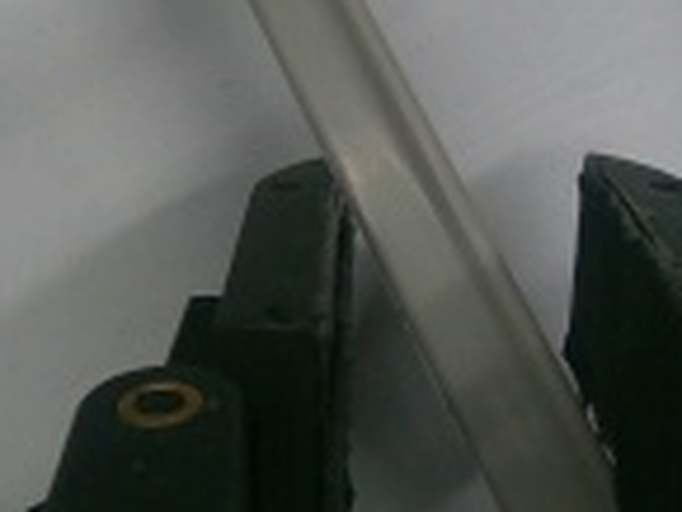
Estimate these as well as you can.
Is point 543,302 more remote from the camera than point 632,411? True or false?

true

What's the depth to point 566,443?

8.9 centimeters

Range to point 599,387?

8.9 centimeters

Tell me how far into the scene point 49,241 sits, measured from the camera.

12.4 centimeters

does point 199,232 sit further than 7.7 centimeters away from the lens
True or false?

true

